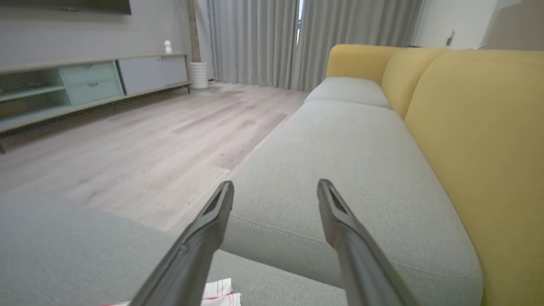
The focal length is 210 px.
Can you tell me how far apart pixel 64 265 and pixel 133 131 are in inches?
64.67

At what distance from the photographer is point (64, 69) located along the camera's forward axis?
4.805 ft

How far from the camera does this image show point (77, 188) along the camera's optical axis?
1.010 meters

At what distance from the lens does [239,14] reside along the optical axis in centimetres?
303.4

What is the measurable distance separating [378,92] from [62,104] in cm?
243.9

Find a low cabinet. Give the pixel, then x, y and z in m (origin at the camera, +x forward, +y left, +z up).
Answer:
[85,80], at (1.610, 1.484, 0.711)

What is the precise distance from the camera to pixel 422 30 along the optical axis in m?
2.175

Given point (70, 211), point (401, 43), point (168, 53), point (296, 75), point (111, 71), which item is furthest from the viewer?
point (296, 75)

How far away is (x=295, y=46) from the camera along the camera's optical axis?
3005 millimetres

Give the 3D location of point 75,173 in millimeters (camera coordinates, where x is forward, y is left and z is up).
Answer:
(1117, 1079, -18)

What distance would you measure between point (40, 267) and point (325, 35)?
3385 mm

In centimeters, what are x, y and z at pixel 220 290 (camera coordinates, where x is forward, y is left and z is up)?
(26.2, 6.5, -15.1)

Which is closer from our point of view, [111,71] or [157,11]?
[111,71]

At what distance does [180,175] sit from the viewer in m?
1.135

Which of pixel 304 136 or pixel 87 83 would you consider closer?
pixel 304 136

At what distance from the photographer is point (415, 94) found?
1082mm

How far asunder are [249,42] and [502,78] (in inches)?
131.81

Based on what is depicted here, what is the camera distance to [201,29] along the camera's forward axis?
3.076 metres
